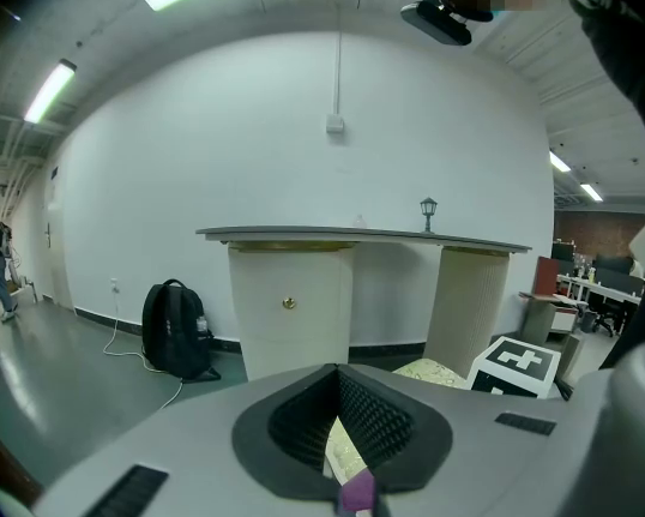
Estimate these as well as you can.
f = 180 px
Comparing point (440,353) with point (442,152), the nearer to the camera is point (440,353).
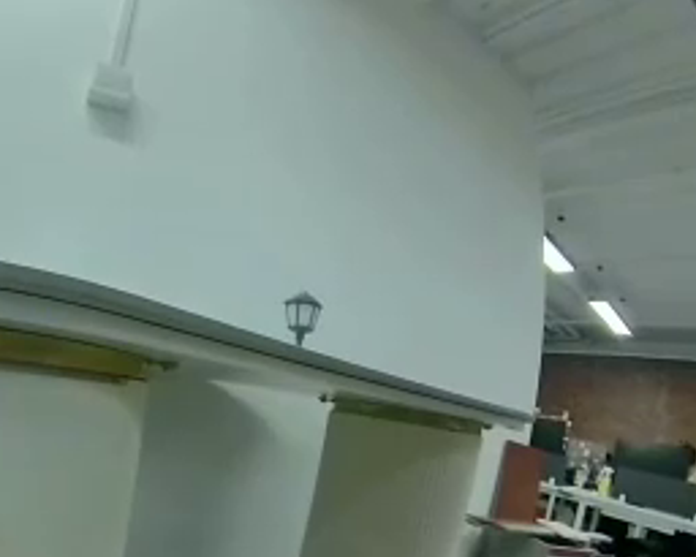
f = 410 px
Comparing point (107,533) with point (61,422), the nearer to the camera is point (61,422).
